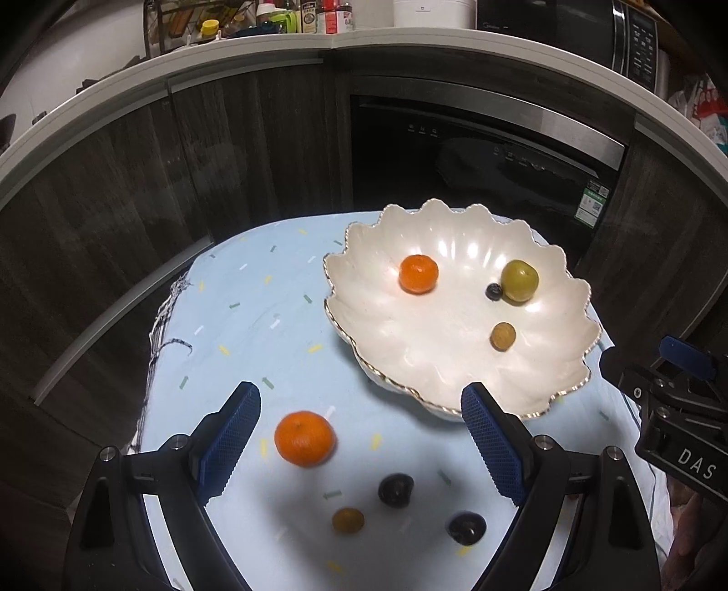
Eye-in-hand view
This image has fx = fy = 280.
- Would shoving the blueberry rightward bring it closer to the middle of the picture?
- no
- In a left-to-right scan of the image, is the small brown fruit located at (x=503, y=336) met after or before the midpoint?
- after
- Which way should the small brown fruit located at (x=503, y=336) slide to reach the farther side edge of the photo, right or left?
- left
- Using clock directions with 12 straight ahead, is the green plum nearer 9 o'clock or 3 o'clock for someone in front of the camera facing it?
- 9 o'clock
